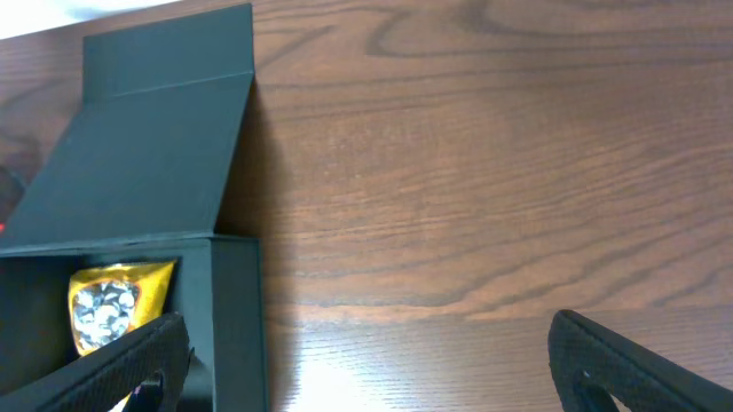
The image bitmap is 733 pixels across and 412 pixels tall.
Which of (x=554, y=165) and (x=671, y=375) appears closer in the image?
(x=671, y=375)

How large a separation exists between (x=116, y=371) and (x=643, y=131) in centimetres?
37.8

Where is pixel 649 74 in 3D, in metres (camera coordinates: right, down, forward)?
(0.242, -0.109, 0.310)

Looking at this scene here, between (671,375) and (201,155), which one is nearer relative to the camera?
(671,375)

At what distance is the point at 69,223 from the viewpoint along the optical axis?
30.5cm

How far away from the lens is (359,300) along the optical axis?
0.330 metres

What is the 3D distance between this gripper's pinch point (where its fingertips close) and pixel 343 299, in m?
0.244

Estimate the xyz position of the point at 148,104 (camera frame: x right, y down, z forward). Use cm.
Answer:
(-21.9, -10.1, 37.6)

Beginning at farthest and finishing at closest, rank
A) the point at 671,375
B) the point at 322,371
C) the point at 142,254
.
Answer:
the point at 142,254, the point at 322,371, the point at 671,375

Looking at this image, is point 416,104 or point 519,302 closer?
point 519,302

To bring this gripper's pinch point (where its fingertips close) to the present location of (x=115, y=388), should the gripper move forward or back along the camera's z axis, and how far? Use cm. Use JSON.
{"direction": "back", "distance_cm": 2.4}

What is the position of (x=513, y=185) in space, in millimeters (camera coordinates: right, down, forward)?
(129, -16, 319)

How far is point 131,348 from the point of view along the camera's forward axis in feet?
0.248

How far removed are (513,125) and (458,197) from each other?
0.080 meters

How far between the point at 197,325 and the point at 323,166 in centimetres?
19.2

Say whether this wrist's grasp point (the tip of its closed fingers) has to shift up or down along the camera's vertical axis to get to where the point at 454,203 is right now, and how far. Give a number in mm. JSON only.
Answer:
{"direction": "up", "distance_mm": 36}

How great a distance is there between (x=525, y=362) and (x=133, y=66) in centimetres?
48.0

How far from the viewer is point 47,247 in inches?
11.65

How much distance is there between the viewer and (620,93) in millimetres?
313

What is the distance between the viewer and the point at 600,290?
298 millimetres

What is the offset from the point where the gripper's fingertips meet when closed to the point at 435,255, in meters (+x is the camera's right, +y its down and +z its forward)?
(0.063, 0.010, 0.229)

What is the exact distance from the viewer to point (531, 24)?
1.089ft

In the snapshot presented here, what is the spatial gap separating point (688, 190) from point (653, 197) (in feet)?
0.087

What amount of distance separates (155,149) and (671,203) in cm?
44.2

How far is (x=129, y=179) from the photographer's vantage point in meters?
0.319

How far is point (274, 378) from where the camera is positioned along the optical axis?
33.5 cm

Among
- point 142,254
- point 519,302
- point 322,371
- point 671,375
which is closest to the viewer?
point 671,375
